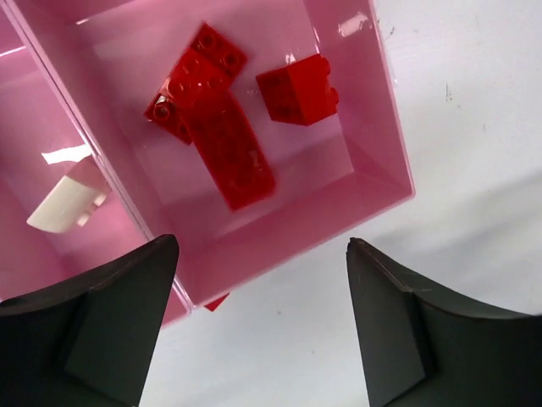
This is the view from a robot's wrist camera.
For the surface at (301, 43) versus the surface at (47, 209), closer to the camera is the surface at (47, 209).
In this photo, of the surface at (78, 205) and the surface at (483, 264), the one closer to the camera is the surface at (78, 205).
The surface at (49, 273) sits twenty centimetres from the camera.
The depth at the surface at (531, 216) is thirty-four centimetres.
